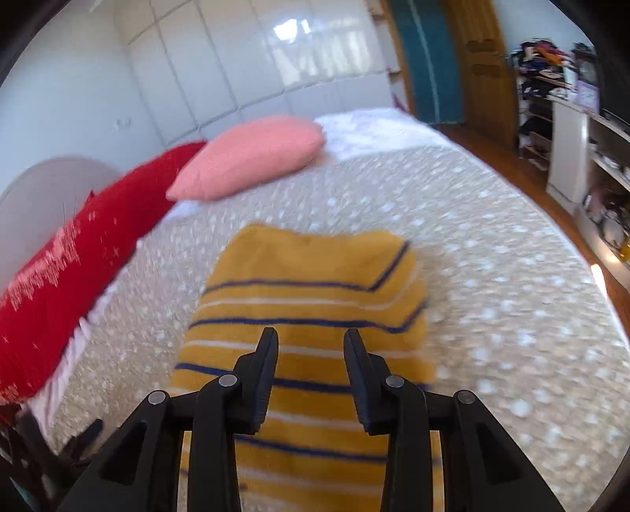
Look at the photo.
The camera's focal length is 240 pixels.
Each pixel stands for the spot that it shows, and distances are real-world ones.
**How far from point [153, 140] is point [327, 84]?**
1.846 m.

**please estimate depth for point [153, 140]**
1.887 m.

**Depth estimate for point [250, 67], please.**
1.593 m.

